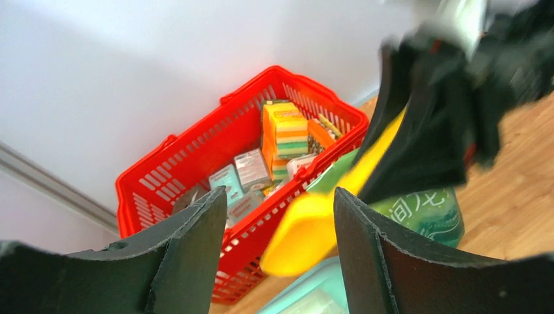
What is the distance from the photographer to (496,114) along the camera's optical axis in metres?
0.171

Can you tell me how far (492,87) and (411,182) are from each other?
8.0cm

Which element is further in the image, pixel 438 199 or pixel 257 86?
pixel 257 86

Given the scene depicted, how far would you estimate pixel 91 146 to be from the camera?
58.7 cm

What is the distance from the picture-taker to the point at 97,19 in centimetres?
47.9

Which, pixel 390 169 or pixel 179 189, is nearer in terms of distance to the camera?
pixel 390 169

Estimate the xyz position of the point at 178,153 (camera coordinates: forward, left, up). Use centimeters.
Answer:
(63.9, 23.6, 1.4)

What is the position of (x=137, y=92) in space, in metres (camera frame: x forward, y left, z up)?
(0.569, 0.293, 0.136)

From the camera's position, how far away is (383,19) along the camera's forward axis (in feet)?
2.386

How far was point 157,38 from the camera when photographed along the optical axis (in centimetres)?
53.1

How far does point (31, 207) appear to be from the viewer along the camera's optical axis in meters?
0.523

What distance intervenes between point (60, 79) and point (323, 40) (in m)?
0.553

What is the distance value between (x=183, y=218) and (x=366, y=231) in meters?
0.062

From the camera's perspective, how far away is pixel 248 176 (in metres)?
0.649

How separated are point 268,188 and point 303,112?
0.196 metres

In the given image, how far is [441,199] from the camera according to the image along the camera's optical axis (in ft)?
1.307

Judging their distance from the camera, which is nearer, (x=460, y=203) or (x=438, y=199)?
(x=438, y=199)

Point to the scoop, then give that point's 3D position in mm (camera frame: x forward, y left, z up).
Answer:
(313, 229), at (263, -30, -65)
